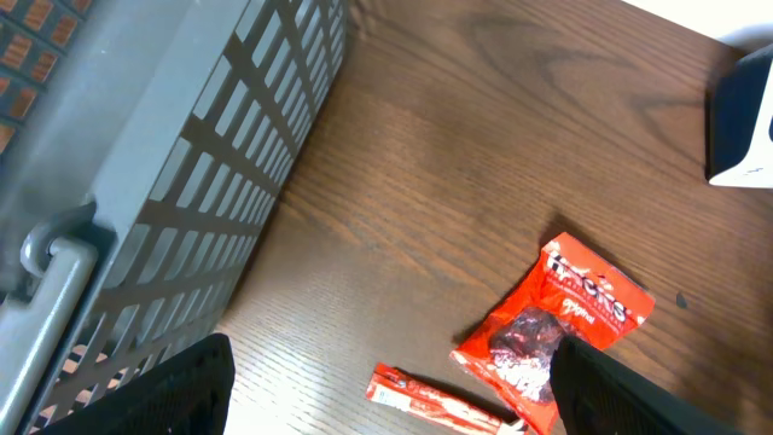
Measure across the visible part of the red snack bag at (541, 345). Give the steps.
Actual size ≈ 15.5 cm
Edge pixels: (499, 394), (611, 266)
Size in pixels = √((611 - 499)² + (394 - 266)²) = 170 px
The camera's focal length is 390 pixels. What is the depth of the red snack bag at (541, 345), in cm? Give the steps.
Depth = focal length · actual size / size in pixels = 390 · 15.5 / 170 = 35.6 cm
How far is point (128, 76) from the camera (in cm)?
37.8
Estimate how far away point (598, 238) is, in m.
0.39
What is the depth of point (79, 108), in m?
0.37
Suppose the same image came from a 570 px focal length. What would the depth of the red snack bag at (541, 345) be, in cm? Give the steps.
Depth = focal length · actual size / size in pixels = 570 · 15.5 / 170 = 52.0 cm
